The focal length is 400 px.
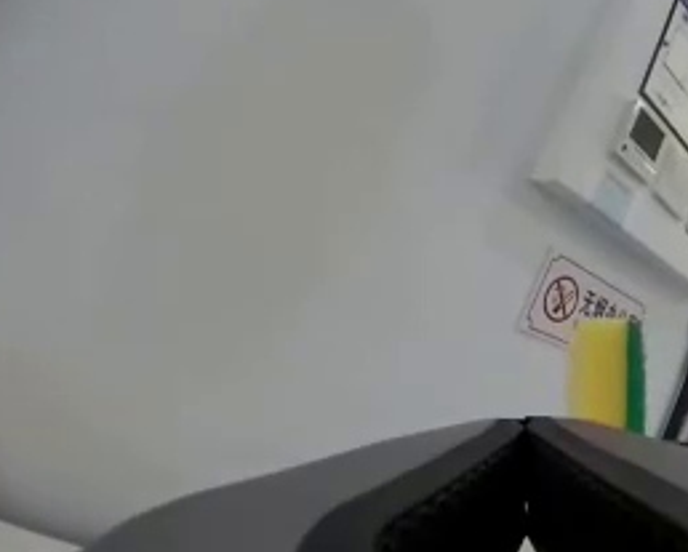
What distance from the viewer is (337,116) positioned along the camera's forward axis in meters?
0.384

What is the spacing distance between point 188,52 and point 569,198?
17.44 inches

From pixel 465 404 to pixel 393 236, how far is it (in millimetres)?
238

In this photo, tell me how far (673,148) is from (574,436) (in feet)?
1.903

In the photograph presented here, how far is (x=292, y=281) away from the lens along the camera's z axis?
41.6 centimetres

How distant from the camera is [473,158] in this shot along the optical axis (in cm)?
42.5

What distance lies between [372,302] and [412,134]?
0.182 metres

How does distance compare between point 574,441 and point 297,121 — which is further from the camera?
point 297,121

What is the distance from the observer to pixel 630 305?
0.535m

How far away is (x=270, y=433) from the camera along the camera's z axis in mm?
446

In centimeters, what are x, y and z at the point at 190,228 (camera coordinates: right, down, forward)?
(-13.9, -4.0, 38.3)

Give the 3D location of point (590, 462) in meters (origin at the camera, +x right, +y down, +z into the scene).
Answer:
(0.050, 0.044, 0.074)

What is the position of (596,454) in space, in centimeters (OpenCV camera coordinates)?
(5.3, 4.4, 7.7)

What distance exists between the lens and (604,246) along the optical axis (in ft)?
1.636

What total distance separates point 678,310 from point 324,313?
0.601m

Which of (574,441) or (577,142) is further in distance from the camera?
(577,142)

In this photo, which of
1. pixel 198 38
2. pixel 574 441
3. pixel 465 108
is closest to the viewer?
pixel 574 441

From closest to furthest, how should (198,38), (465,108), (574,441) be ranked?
(574,441) < (198,38) < (465,108)

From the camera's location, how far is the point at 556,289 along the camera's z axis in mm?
494

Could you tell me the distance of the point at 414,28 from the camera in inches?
14.68

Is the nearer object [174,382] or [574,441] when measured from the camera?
[574,441]

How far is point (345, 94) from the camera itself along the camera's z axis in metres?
0.380

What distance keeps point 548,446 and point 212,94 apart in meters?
0.374
